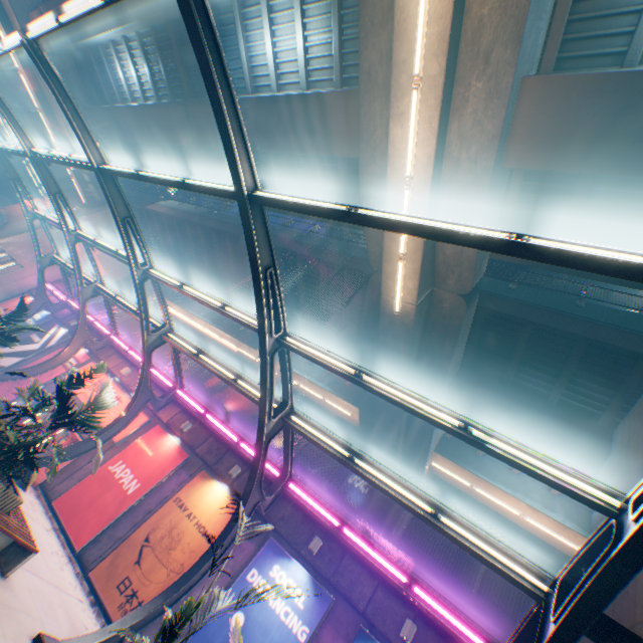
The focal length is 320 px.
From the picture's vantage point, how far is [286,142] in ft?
45.2

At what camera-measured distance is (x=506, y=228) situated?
1136 centimetres

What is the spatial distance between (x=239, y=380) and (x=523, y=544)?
54032 millimetres

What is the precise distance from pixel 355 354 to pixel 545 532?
1258cm

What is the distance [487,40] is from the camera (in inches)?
299

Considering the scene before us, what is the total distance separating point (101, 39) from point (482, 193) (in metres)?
24.5

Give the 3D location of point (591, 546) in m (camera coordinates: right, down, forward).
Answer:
(4.46, 3.71, 5.32)

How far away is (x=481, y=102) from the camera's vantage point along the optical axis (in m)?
8.24

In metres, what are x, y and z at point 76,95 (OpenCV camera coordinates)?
(-19.31, -17.80, 25.38)

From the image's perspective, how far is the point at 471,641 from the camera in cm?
783

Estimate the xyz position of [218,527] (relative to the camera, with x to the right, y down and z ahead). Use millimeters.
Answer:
(-3536, 7089, 11039)

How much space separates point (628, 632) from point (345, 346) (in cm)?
1390

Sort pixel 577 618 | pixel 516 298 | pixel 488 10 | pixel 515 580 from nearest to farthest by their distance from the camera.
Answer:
pixel 577 618 < pixel 515 580 < pixel 488 10 < pixel 516 298

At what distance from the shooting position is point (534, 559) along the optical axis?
4466 centimetres

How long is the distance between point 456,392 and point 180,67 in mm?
21959

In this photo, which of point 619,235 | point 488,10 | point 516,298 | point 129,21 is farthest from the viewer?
point 129,21

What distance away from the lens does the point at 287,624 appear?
8.93 meters

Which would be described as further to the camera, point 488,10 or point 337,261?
point 337,261

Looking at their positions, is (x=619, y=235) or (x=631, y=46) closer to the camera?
(x=631, y=46)

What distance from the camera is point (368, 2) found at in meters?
8.71

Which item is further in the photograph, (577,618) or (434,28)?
(434,28)

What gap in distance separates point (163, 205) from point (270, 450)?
25969 mm

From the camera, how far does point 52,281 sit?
91.3 ft
